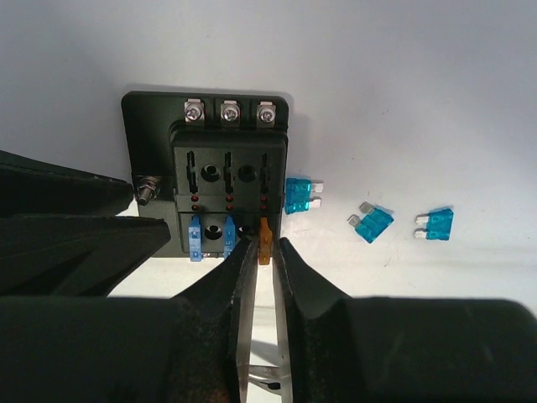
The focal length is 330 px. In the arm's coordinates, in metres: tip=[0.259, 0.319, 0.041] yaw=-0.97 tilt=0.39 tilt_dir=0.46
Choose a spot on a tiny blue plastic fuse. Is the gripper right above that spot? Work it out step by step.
Tiny blue plastic fuse: at (230, 237)
Where the gripper would land: (258, 243)
Offset right in the picture ≈ -0.013 m
Offset up in the picture ≈ 0.006 m
Picture right, in the arm's axes = (cos(yaw), sin(yaw)) = (cos(-0.97), sin(-0.97)) = (0.565, -0.825)
Picture up, in the arm's axes = (-sin(yaw), cos(yaw)) = (0.825, 0.565)
Move = offset right · picture right + offset up · picture up = -0.013 · (0.565, -0.825) + 0.006 · (0.825, 0.565) = (-0.002, 0.014) m
Goal = tip + move = (0.259, 0.319) + (-0.002, 0.014) = (0.257, 0.333) m
Length of the move = √((-0.002)² + 0.014²) = 0.014 m
Lined up (within 0.02 m)? 0.014 < 0.02, so yes
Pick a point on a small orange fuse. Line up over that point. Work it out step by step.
Small orange fuse: at (265, 234)
Where the gripper would land: (258, 243)
Offset right in the picture ≈ 0.003 m
Offset up in the picture ≈ 0.009 m
Picture right, in the arm's axes = (cos(yaw), sin(yaw)) = (cos(-0.97), sin(-0.97)) = (0.565, -0.825)
Picture up, in the arm's axes = (-sin(yaw), cos(yaw)) = (0.825, 0.565)
Move = offset right · picture right + offset up · picture up = 0.003 · (0.565, -0.825) + 0.009 · (0.825, 0.565) = (0.009, 0.003) m
Goal = tip + move = (0.259, 0.319) + (0.009, 0.003) = (0.268, 0.322) m
Length of the move = √(0.009² + 0.003²) = 0.009 m
Lined up already (within 0.02 m)? 0.009 < 0.02, so yes
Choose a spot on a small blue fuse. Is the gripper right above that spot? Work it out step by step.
Small blue fuse: at (299, 189)
Where the gripper would land: (258, 243)
Offset right in the picture ≈ 0.020 m
Offset up in the picture ≈ 0.018 m
Picture right, in the arm's axes = (cos(yaw), sin(yaw)) = (cos(-0.97), sin(-0.97)) = (0.565, -0.825)
Picture up, in the arm's axes = (-sin(yaw), cos(yaw)) = (0.825, 0.565)
Move = offset right · picture right + offset up · picture up = 0.020 · (0.565, -0.825) + 0.018 · (0.825, 0.565) = (0.026, -0.006) m
Goal = tip + move = (0.259, 0.319) + (0.026, -0.006) = (0.285, 0.313) m
Length of the move = √(0.026² + (-0.006)²) = 0.027 m
Lined up (within 0.02 m)? 0.027 ≥ 0.02, so no
